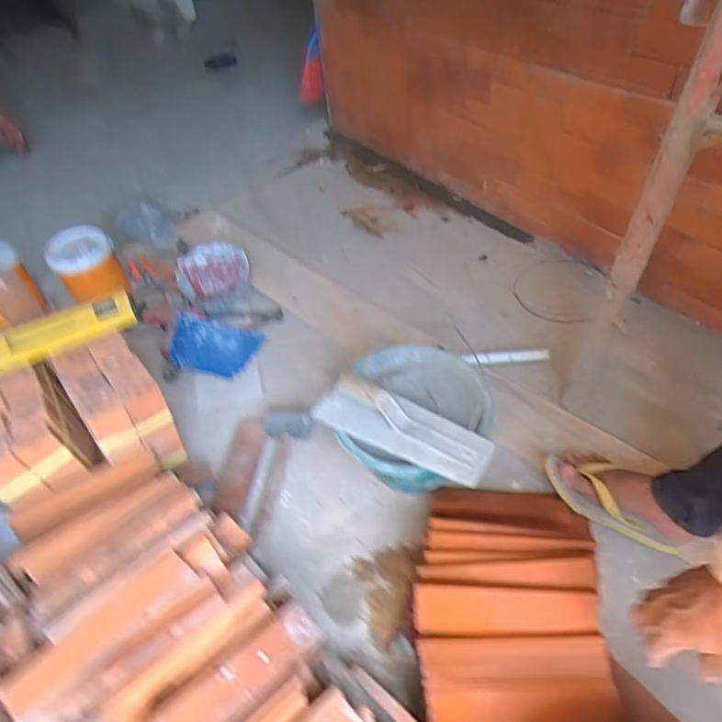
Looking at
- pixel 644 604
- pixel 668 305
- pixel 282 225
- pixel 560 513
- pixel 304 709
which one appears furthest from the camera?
pixel 282 225

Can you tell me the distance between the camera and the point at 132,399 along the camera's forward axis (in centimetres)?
86.8

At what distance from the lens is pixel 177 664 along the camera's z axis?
0.610m

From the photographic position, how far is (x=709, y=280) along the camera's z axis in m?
1.109

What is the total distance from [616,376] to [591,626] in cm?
58.0

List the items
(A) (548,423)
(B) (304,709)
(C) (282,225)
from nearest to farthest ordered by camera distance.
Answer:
(B) (304,709), (A) (548,423), (C) (282,225)

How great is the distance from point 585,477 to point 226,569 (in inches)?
24.20

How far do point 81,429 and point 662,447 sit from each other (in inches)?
42.83

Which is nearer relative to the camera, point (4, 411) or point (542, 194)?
point (4, 411)

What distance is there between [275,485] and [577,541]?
0.515 metres

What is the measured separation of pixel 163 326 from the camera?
1298mm

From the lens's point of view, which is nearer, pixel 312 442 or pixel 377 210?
pixel 312 442

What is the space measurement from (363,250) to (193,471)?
2.588 ft

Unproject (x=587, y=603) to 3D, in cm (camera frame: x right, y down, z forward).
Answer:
(29.3, 31.4, 66.0)

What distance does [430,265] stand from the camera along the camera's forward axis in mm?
1394

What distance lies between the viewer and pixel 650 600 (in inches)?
21.31

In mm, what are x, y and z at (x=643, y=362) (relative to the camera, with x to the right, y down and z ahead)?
(606, 3, 1095)

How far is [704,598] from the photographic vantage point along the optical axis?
479 millimetres

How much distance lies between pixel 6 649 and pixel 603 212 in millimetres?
1402

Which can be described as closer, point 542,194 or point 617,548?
point 617,548

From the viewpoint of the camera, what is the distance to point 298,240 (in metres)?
1.467

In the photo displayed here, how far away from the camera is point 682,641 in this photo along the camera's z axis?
1.611 feet

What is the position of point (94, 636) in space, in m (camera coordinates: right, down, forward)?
(-0.318, 0.327, 0.608)
